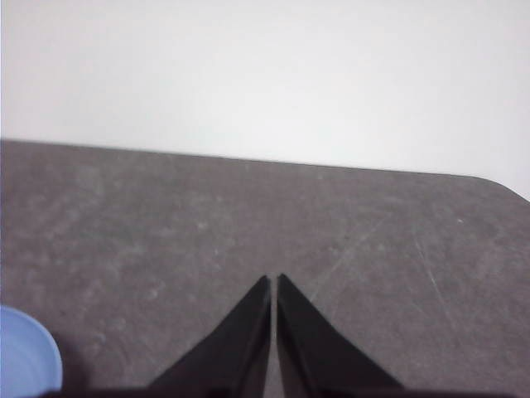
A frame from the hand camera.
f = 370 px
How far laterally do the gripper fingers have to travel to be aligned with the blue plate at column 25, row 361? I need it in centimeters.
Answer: 17.1 cm to the left
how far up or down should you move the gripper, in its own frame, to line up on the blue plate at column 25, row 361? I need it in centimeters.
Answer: 12.7 cm down
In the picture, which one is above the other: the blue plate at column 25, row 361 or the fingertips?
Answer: The fingertips
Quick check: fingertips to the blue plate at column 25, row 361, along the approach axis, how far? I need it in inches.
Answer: About 3.8 in
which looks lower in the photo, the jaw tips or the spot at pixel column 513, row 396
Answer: The spot at pixel column 513, row 396
